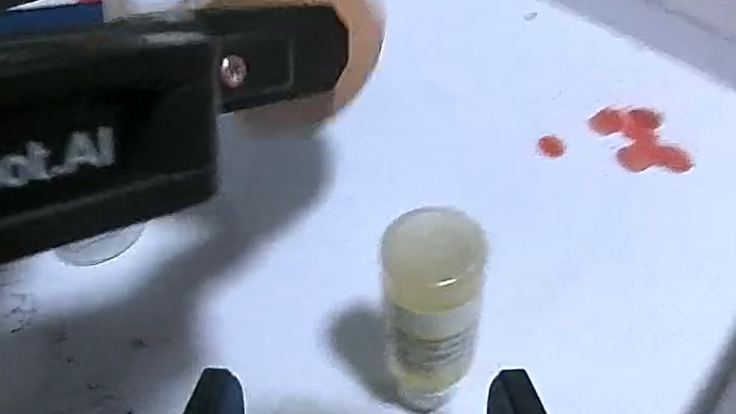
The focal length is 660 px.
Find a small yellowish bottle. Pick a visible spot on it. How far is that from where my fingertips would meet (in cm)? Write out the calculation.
Where the fingertips would meet: at (368, 393), depth ≈ 12.9 cm
Small yellowish bottle: at (433, 308), depth ≈ 11.9 cm
Ahead = object depth - fingertip depth = 11.9 - 12.9 = -1.0 cm
Right of the fingertips ≈ 1.2 cm
Down from the fingertips ≈ -1.9 cm
Distance = √(ahead² + right² + down²) = √((-1.0)² + 1.2² + (-1.9)²) = 2.5 cm
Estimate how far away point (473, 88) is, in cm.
24.9
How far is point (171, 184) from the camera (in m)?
0.067
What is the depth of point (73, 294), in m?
0.190
